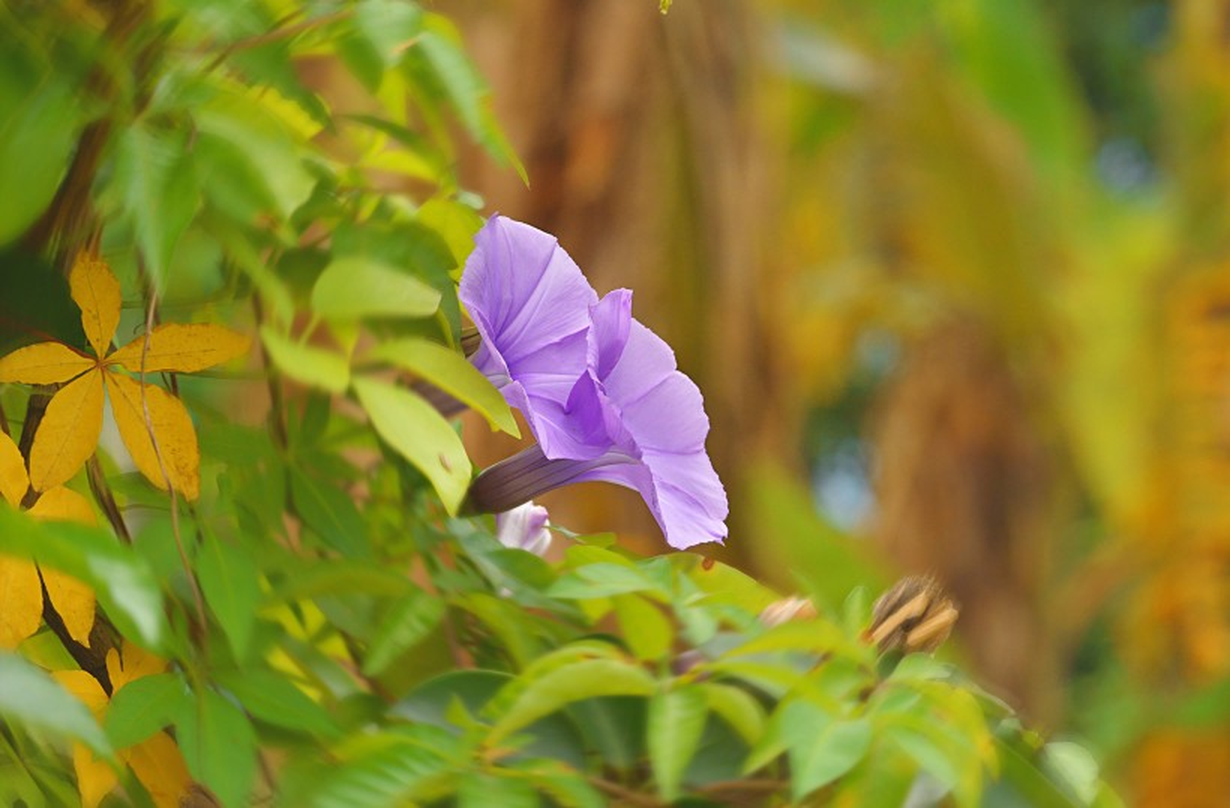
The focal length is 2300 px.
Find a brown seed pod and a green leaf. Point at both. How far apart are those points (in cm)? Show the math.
Brown seed pod: at (912, 616), depth ≈ 56.8 cm
Green leaf: at (570, 691), depth ≈ 51.5 cm
Difference across the image ≈ 8.4 cm
Depth difference = 56.8 - 51.5 = 5.3 cm
Distance = √(difference across the image² + depth difference²) = √(8.4² + 5.3²) = 9.9 cm
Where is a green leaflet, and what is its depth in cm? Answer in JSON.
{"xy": [449, 377], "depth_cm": 51.6}
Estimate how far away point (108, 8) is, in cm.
51.1
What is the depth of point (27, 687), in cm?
41.9
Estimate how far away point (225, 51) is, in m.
0.515
